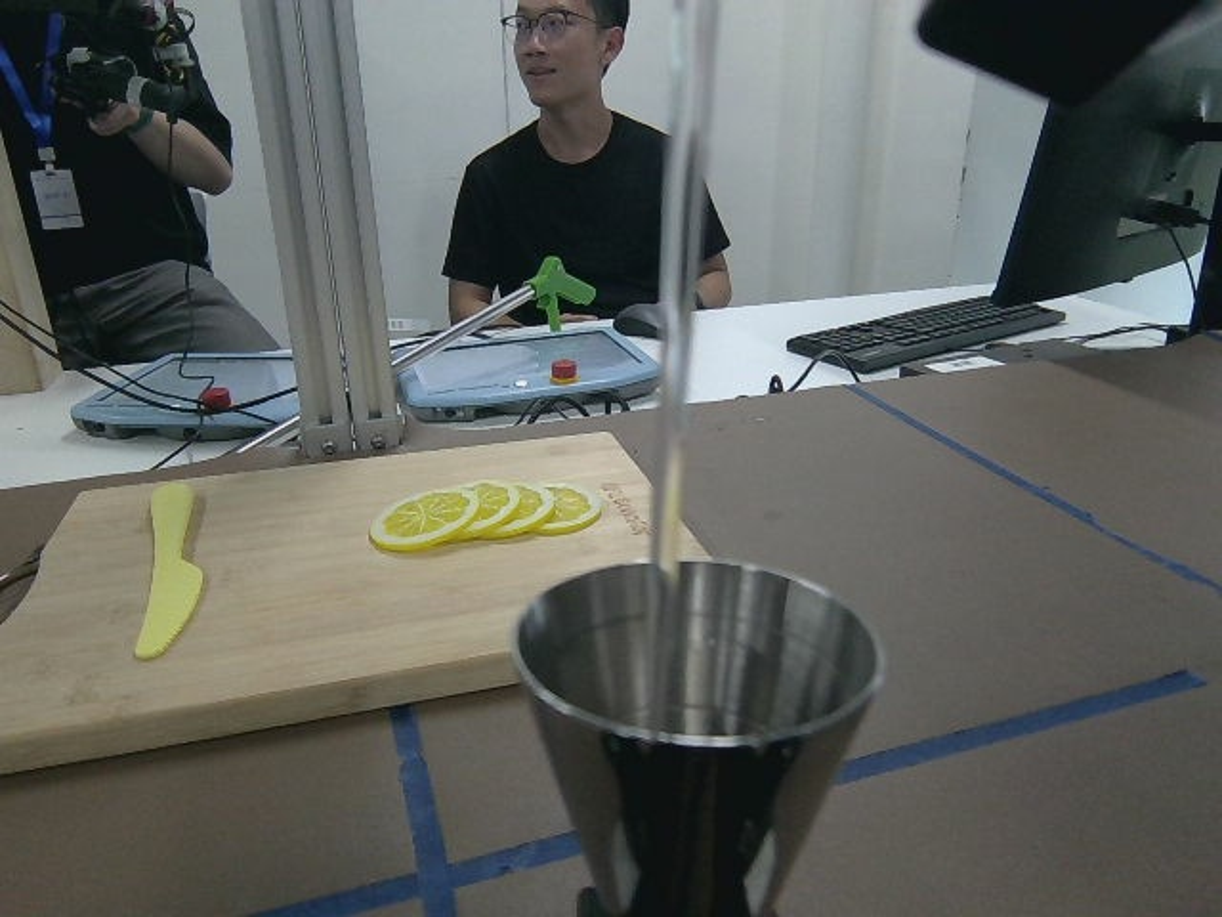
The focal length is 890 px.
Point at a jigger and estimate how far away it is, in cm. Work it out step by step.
Pixel: (694, 774)
Endpoints: (543, 739), (850, 739)
Apparent size = 850 - 543 = 307 px
Actual size ≈ 3.7 cm
Distance = focal length × actual size / apparent size = 890 × 3.7 / 307 = 10.7 cm
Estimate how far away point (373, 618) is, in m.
0.397
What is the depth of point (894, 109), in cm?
233.0
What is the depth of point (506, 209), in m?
1.683
